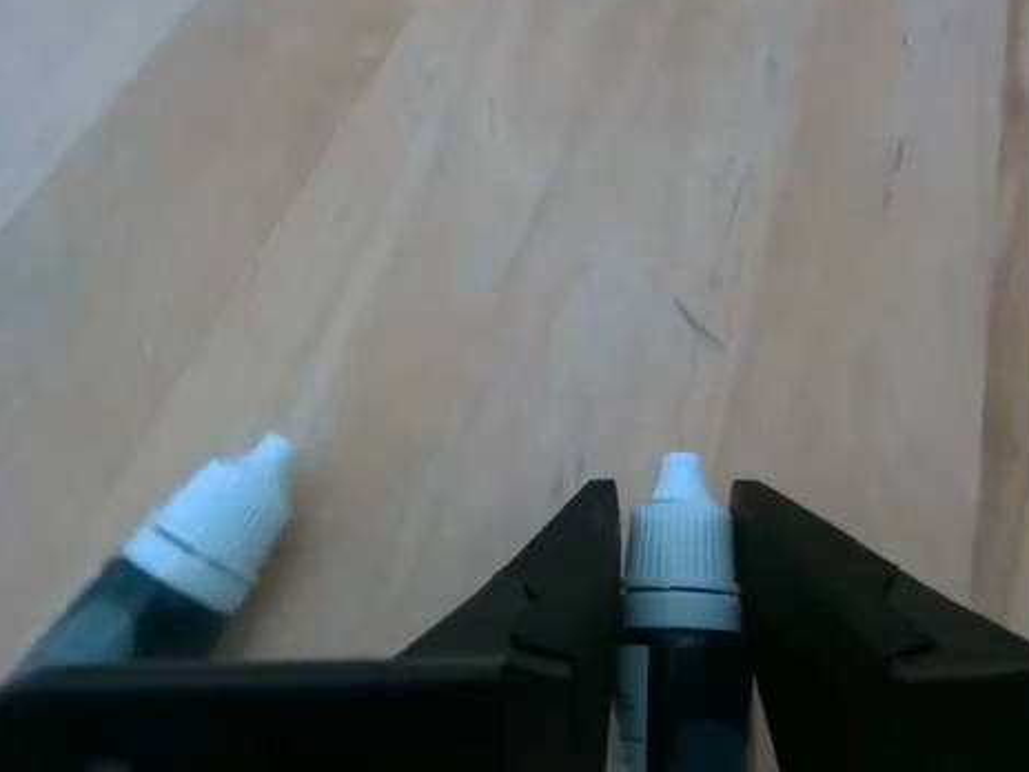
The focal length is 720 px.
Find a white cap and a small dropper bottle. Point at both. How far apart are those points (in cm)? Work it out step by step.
White cap: at (202, 546), depth ≈ 9.8 cm
Small dropper bottle: at (162, 597), depth ≈ 9.5 cm
Offset in the image plane ≈ 0.7 cm
Depth offset = 9.8 - 9.5 = 0.3 cm
Total distance = √(offset in the image plane² + depth offset²) = √(0.7² + 0.3²) = 0.8 cm
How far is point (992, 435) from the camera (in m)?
0.129
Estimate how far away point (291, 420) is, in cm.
12.1
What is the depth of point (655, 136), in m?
0.154
